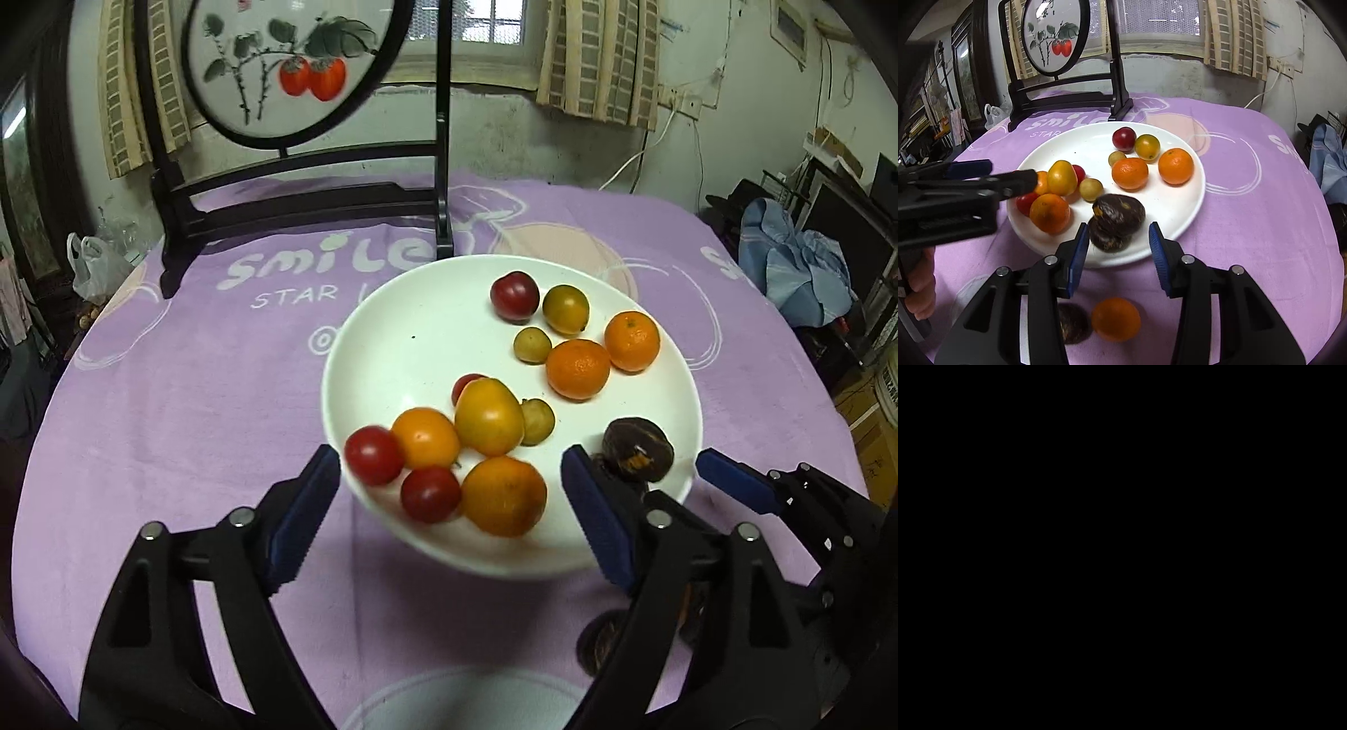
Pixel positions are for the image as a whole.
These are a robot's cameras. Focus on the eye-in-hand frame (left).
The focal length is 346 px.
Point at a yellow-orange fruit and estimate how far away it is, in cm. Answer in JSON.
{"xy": [488, 417], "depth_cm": 17.0}
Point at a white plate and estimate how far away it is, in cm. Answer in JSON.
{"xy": [404, 337], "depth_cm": 26.3}
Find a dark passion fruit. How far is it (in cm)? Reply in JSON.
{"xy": [637, 450], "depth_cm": 14.8}
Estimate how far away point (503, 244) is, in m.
0.36
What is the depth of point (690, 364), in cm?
25.1
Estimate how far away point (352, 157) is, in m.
0.30
